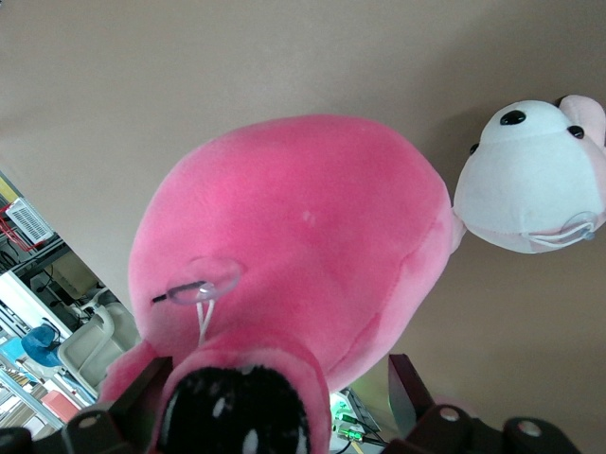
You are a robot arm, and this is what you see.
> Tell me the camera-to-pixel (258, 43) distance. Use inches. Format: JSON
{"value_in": 17.8}
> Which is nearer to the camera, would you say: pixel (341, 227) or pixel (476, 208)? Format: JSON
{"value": "pixel (341, 227)"}
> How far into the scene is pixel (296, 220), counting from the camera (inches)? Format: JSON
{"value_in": 6.1}
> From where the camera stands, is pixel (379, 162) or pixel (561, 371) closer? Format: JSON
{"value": "pixel (379, 162)"}
